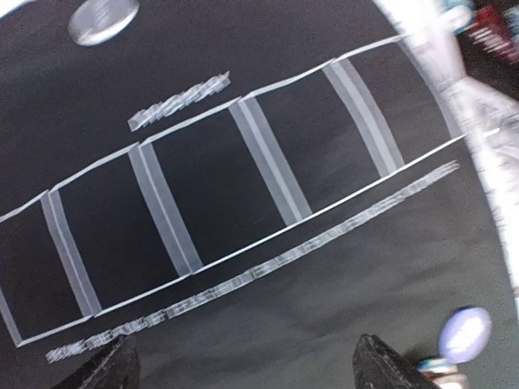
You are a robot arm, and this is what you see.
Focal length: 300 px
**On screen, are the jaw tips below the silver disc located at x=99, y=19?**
Yes.

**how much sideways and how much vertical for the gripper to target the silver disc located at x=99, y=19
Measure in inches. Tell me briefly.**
Just 5.2 inches left and 5.8 inches up.

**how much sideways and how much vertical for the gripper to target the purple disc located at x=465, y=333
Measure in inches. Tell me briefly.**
Just 6.9 inches right and 3.2 inches down.

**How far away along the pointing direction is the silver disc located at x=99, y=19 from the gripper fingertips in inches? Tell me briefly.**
7.6 inches.

